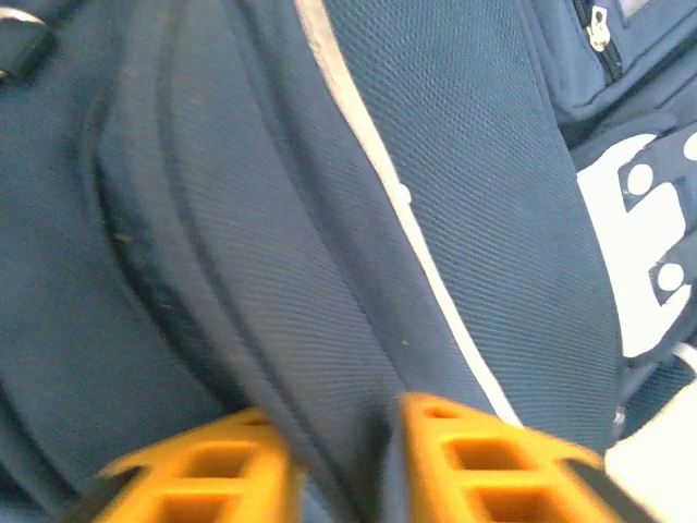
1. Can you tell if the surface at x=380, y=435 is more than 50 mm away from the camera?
Yes.
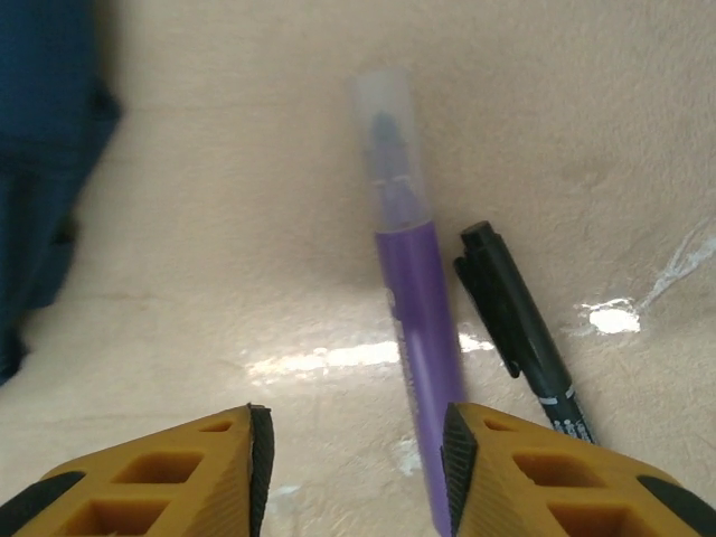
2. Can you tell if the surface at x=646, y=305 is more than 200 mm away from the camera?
No.
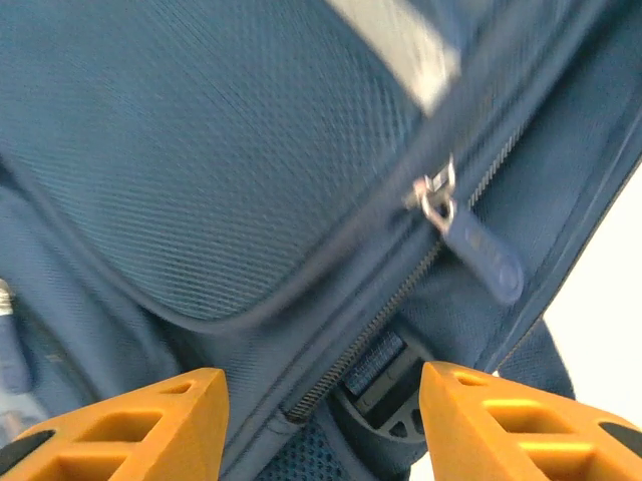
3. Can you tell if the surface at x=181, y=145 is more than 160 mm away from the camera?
No.
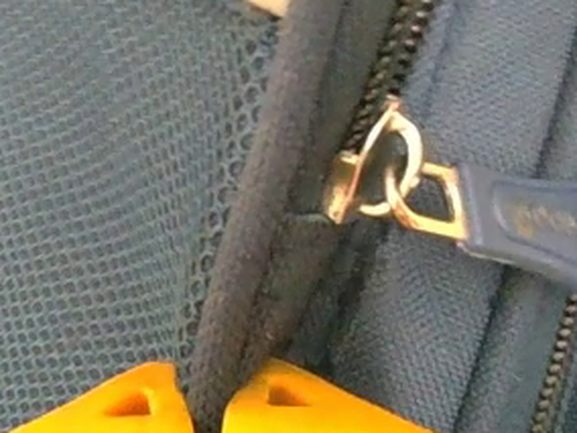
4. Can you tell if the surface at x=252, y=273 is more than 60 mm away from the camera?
Yes.
